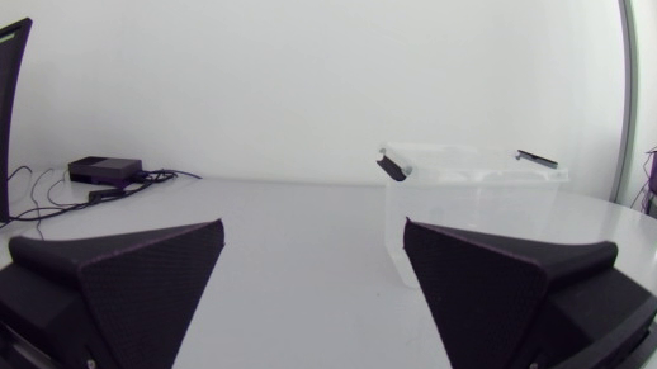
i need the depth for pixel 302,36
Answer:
Maybe 27.2 inches.
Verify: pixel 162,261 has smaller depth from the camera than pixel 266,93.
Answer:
yes
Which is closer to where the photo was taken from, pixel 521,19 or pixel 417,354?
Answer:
Pixel 417,354 is in front.
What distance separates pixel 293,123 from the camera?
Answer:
30.1 inches or so.
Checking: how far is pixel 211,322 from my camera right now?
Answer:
11.3 inches or so.
